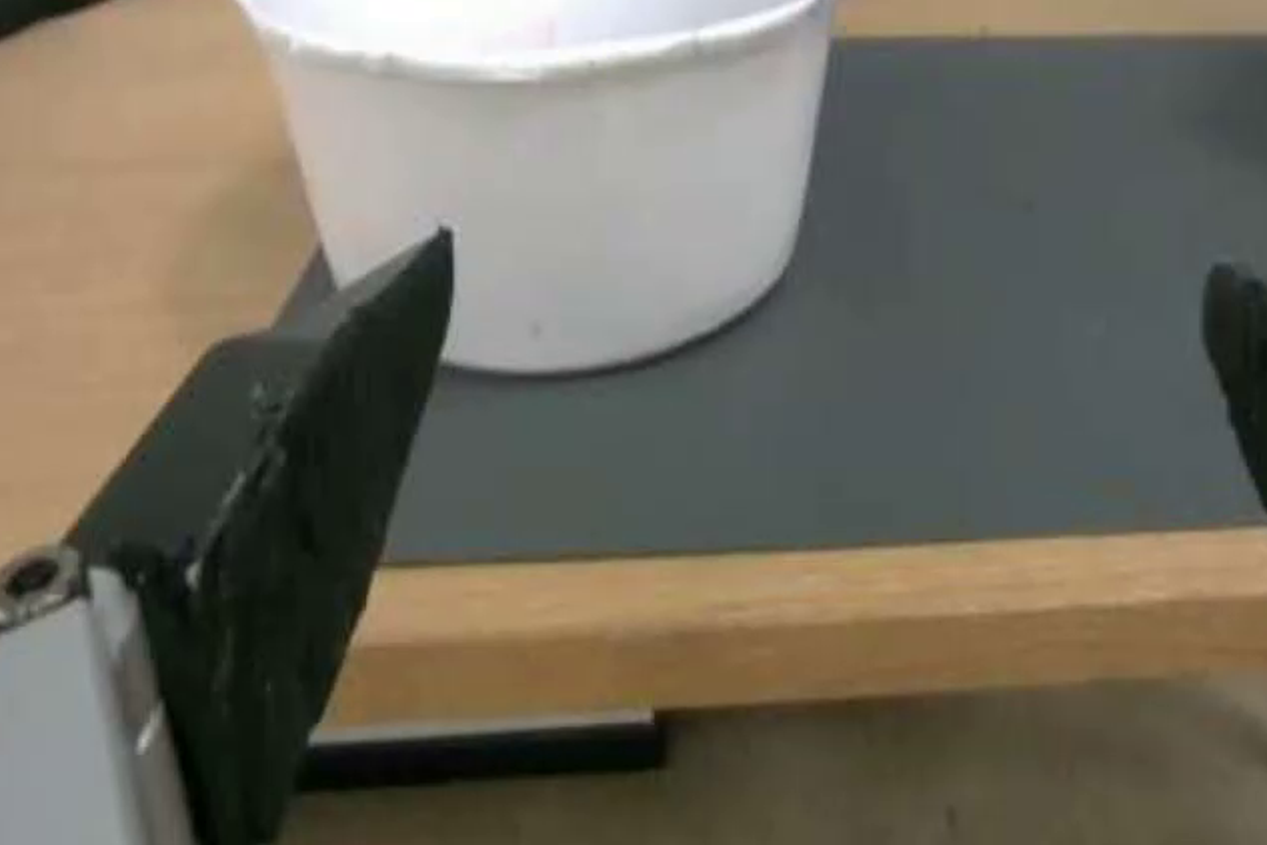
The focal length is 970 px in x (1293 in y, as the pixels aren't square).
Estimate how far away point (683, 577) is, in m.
0.283
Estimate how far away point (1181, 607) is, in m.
0.276
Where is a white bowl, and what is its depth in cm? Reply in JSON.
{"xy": [613, 77], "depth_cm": 29.5}
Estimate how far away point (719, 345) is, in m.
0.361
